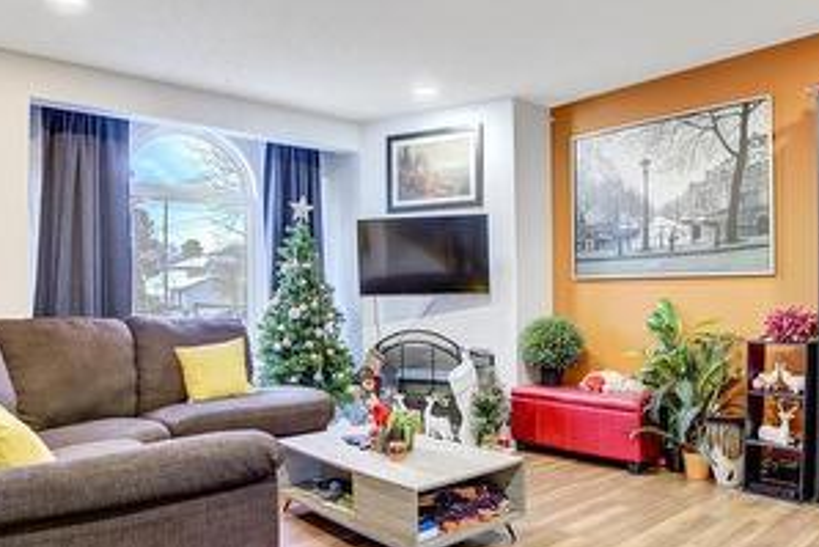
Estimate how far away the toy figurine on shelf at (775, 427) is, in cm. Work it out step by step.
Edge pixels: (781, 402), (781, 447)
Physical size ≈ 24.9 cm
Size in the image = 447 - 402 = 45 px
Focal length ≈ 640 px
Distance = focal length × physical size / size in the image = 640 × 24.9 / 45 = 354.1 cm
